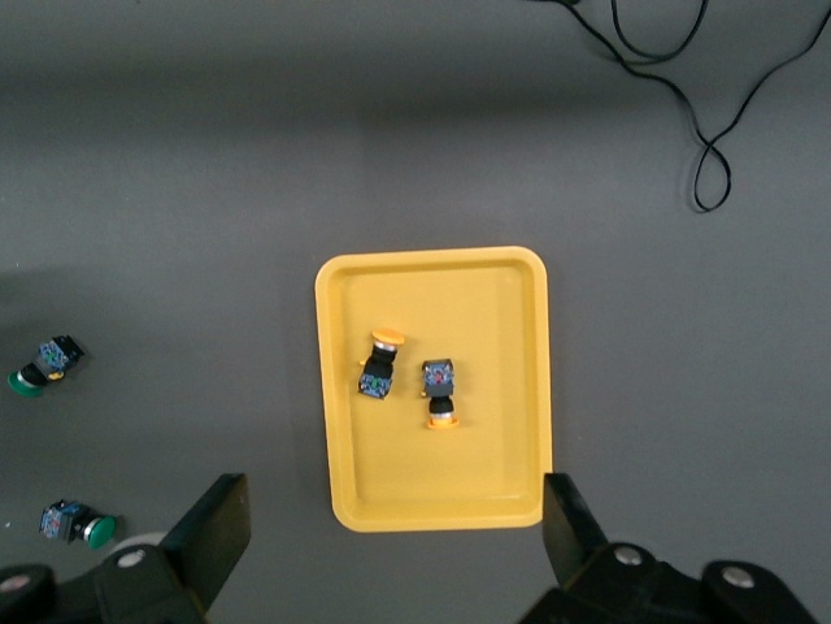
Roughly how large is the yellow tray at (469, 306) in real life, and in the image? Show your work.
True size ~ 33.4 cm
Edges: (429, 252), (443, 528)
Size in the image = sqrt((443 - 429)**2 + (528 - 252)**2) = 276 px
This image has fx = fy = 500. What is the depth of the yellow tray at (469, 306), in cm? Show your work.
Distance from the camera = focal length * true size / size in the image = 500 * 33.4 / 276 = 60.5 cm
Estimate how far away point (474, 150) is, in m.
0.587
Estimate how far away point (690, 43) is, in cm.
56.3
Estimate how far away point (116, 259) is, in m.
0.622
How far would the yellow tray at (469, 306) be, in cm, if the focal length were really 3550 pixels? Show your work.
Distance from the camera = focal length * true size / size in the image = 3550 * 33.4 / 276 = 429.6 cm
